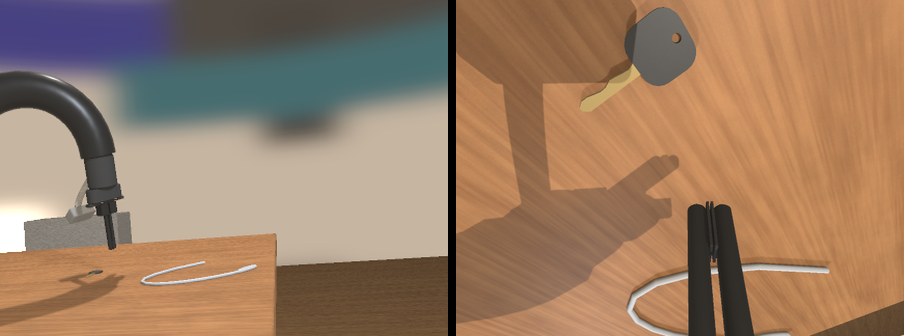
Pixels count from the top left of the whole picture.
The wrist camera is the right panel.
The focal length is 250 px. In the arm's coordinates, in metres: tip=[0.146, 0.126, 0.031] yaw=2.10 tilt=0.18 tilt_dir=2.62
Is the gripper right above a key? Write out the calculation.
Key: at (651, 54)
Spot straight below the gripper: (687, 144)
Error right in the picture ≈ -0.017 m
Error up in the picture ≈ 0.047 m
Picture right, in the arm's axes = (cos(yaw), sin(yaw)) = (cos(2.10), sin(2.10)) = (-0.505, 0.863)
Picture up, in the arm's axes = (-sin(yaw), cos(yaw)) = (-0.863, -0.505)
Move = error right × picture right + error up × picture up = -0.017 × (-0.505, 0.863) + 0.047 × (-0.863, -0.505) = (-0.032, -0.038) m
New position = tip + move = (0.146, 0.126) + (-0.032, -0.038) = (0.114, 0.088) m
Length of the move = √((-0.032)² + (-0.038)²) = 0.050 m
Lined up (within 0.02 m)? 0.050 ≥ 0.02, so no
